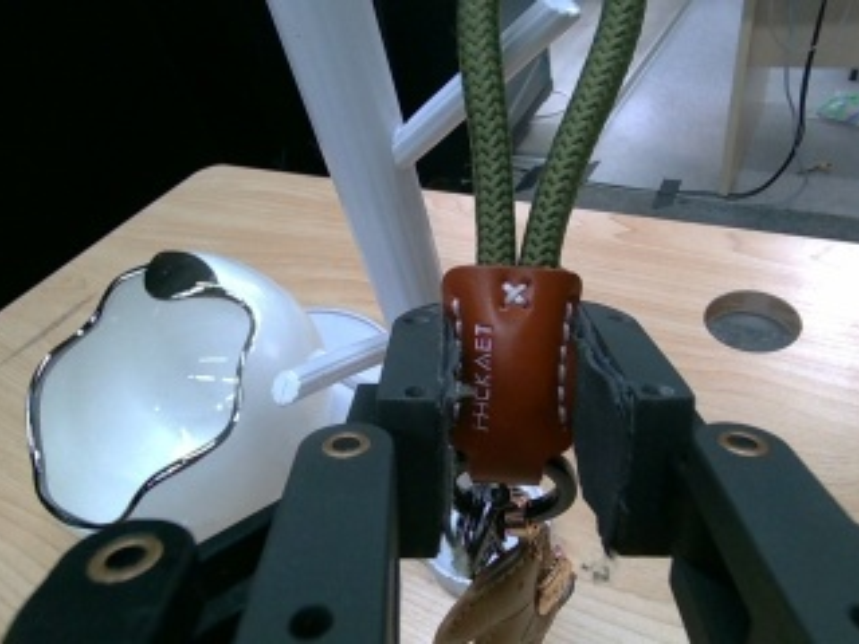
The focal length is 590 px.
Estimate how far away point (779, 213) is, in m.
1.368
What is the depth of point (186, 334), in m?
0.297
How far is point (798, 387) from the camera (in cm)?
28.5
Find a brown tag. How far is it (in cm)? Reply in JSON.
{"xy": [508, 301], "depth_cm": 9.5}
